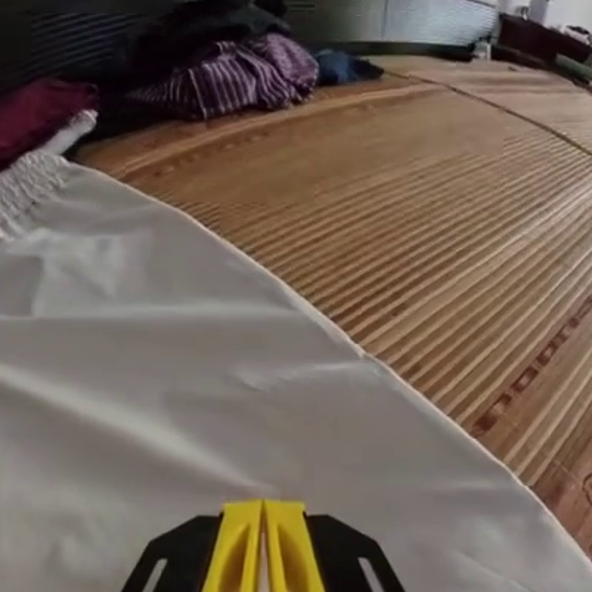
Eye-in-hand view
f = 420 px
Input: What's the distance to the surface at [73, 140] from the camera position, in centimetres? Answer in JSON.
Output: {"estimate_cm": 98.9}
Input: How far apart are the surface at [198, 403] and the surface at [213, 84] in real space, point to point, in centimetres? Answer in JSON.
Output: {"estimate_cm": 107.0}
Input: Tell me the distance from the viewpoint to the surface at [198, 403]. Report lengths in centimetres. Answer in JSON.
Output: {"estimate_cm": 41.7}
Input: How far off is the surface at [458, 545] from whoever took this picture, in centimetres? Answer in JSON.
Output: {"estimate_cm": 31.3}
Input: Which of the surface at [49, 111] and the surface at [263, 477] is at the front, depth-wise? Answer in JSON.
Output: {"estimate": "surface at [263, 477]"}
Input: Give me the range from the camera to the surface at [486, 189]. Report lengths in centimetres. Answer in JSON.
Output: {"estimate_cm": 93.7}
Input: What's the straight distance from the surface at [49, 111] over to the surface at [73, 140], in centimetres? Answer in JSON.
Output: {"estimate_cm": 10.1}
